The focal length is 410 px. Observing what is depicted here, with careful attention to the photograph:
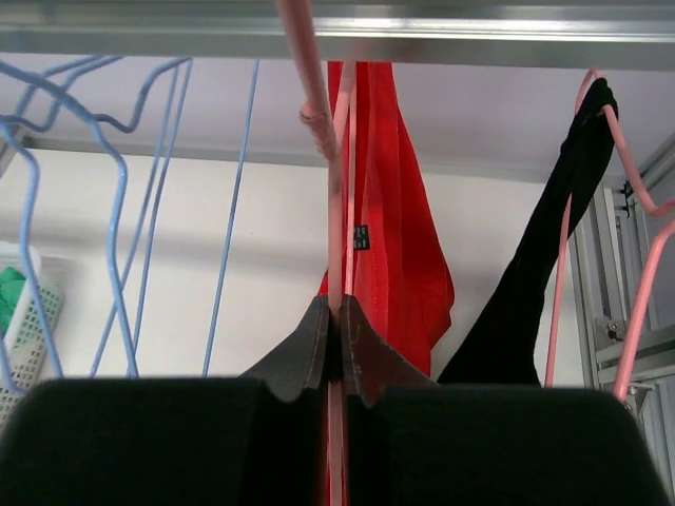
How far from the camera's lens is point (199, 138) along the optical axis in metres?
0.713

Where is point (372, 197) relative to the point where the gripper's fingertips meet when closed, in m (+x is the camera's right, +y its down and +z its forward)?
(0.022, -0.054, 0.096)

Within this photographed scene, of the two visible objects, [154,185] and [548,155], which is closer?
[548,155]

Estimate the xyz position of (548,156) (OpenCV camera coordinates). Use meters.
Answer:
(0.320, -0.155, 0.623)

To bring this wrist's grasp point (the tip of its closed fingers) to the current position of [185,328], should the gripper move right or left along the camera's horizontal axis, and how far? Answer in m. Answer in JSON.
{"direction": "left", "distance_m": 0.223}

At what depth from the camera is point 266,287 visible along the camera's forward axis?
0.612 m

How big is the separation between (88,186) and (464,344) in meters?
0.679

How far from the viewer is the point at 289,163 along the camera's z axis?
69.9 cm

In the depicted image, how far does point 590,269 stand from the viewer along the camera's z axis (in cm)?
54.2

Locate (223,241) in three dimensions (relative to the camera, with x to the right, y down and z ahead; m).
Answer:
(-0.183, -0.026, 0.650)

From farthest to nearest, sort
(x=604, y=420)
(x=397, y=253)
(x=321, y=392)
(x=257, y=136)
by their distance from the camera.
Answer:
(x=257, y=136)
(x=397, y=253)
(x=321, y=392)
(x=604, y=420)

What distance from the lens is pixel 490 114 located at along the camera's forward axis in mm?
566

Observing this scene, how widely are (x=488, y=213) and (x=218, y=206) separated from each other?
42.9 cm

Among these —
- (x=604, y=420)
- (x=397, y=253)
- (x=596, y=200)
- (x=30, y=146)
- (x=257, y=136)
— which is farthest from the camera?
(x=30, y=146)

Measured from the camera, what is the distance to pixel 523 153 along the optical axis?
62.6cm

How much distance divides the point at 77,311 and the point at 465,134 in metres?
0.647

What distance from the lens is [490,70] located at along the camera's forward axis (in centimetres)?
50.1

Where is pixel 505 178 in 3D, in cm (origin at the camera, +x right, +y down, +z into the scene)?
(26.4, -12.6, 64.7)

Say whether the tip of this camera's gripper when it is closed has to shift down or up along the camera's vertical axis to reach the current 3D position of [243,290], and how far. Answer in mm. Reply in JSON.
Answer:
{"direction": "down", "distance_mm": 30}

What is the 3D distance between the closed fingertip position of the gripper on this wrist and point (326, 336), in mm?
45

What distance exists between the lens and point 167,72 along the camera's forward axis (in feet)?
1.923

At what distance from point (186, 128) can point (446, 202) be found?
45.0cm

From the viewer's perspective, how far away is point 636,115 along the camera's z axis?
0.530m

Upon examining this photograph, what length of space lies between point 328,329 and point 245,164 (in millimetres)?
641

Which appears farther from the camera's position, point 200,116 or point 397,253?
point 200,116

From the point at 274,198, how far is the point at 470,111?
32.4cm

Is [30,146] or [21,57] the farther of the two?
[30,146]
